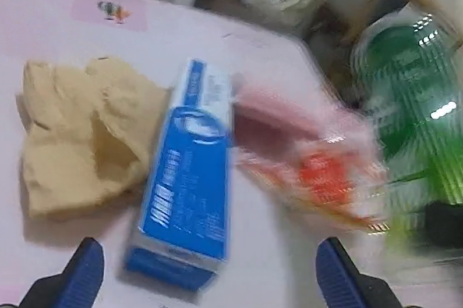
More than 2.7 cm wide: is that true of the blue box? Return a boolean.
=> true
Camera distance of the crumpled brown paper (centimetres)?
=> 22.5
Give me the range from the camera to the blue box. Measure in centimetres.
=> 20.6
